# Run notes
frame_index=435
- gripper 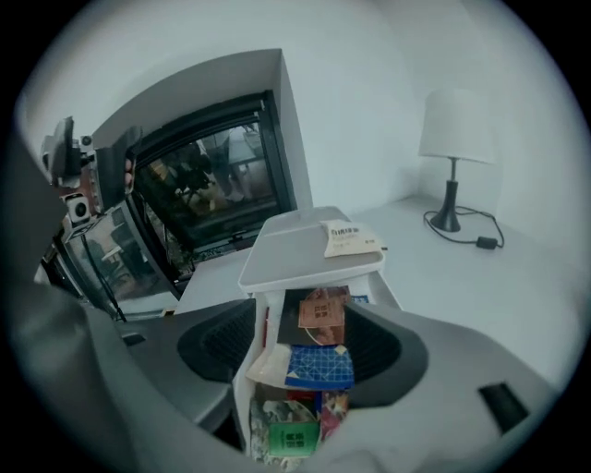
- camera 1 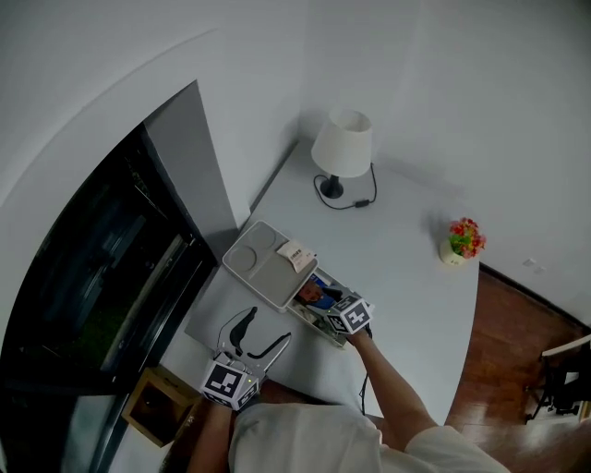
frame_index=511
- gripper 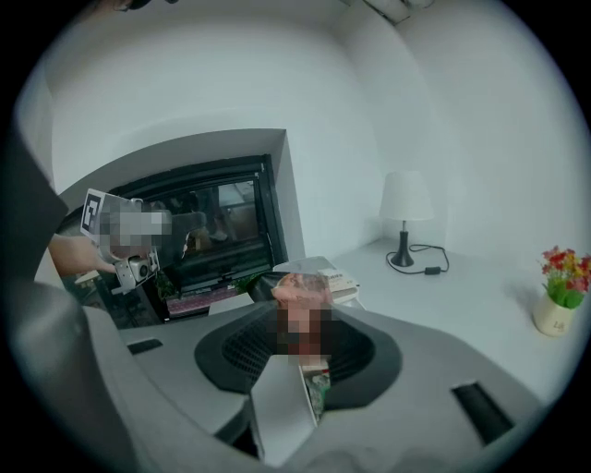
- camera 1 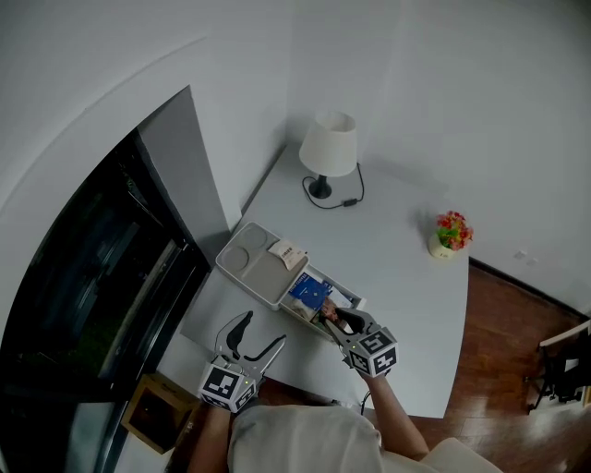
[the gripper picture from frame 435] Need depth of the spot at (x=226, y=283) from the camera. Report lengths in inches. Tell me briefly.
Measured from the camera, the spot at (x=226, y=283) is 11.9in away.

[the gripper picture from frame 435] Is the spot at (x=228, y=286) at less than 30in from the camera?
yes

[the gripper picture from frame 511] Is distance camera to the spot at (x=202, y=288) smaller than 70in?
yes

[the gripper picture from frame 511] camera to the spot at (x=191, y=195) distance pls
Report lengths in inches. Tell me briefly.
The spot at (x=191, y=195) sits 27.9in from the camera.

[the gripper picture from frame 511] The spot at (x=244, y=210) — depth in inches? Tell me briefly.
The distance from the camera to the spot at (x=244, y=210) is 35.0in.

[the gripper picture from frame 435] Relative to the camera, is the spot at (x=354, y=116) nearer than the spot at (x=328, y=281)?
no

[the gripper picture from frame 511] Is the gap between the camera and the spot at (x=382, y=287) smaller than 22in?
yes

